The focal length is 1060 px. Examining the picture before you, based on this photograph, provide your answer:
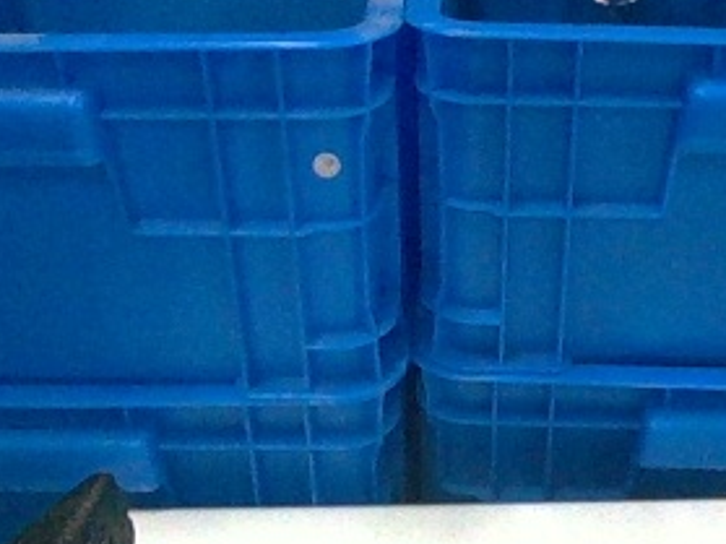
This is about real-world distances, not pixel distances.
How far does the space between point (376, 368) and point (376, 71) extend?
12.8 cm

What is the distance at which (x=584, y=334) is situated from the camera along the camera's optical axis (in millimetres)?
453

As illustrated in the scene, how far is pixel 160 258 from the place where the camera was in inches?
16.69

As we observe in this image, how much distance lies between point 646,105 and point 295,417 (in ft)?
0.650

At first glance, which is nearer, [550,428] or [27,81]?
[27,81]

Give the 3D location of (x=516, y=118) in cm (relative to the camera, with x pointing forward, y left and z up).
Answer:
(40.3, -5.9, 6.0)

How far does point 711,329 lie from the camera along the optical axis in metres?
0.446

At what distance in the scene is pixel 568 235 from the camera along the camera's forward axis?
1.389ft

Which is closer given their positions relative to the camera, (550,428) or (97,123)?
(97,123)

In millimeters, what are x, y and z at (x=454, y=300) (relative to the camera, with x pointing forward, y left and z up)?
(454, -39, -12)

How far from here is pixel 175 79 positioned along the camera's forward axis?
38.2cm

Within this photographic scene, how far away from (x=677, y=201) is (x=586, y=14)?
1.095 feet

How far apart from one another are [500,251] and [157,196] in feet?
0.454

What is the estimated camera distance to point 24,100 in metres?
0.385

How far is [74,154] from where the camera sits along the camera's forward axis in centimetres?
39.4

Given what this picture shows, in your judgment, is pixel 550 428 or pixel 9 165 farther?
pixel 550 428

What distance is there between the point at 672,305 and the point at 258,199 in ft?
0.590

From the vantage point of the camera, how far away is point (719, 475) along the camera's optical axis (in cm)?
48.1

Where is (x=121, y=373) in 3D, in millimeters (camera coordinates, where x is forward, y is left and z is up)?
(456, 101, -43)

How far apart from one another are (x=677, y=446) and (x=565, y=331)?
0.074 metres

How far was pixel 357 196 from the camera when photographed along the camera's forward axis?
1.337 ft
